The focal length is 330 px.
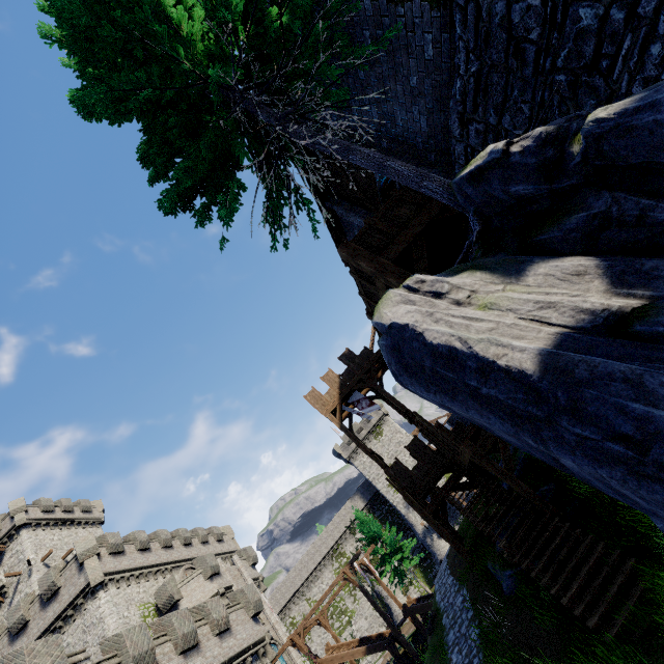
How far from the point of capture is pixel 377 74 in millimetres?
7441

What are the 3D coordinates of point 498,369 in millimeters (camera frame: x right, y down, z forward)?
(1220, 277, 2432)

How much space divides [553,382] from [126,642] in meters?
21.1

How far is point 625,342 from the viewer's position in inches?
81.6

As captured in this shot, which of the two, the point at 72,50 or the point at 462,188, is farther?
the point at 72,50

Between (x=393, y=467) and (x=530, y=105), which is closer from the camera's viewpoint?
(x=530, y=105)

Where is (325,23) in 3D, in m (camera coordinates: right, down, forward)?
(-0.11, -5.24, 5.64)

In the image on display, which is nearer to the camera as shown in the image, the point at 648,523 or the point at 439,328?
the point at 439,328

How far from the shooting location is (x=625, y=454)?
182 cm

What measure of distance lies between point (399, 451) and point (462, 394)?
180ft

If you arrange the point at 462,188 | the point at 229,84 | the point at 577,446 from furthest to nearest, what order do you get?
the point at 229,84, the point at 462,188, the point at 577,446

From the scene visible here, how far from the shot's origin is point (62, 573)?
26344mm

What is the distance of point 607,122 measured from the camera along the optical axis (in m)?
2.38

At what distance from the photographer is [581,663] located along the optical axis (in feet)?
24.1

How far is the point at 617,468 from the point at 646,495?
190mm

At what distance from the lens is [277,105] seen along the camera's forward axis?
619 cm

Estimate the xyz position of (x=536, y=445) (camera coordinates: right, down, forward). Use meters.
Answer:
(1.52, 0.84, 2.46)

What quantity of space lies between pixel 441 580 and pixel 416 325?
21280 mm

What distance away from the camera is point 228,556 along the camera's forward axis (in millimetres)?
40062

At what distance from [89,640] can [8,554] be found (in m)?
21.1

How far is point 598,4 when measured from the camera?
3.73 meters

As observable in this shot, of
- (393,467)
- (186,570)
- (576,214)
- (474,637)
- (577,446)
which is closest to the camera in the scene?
(577,446)

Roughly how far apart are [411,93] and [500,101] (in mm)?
2410
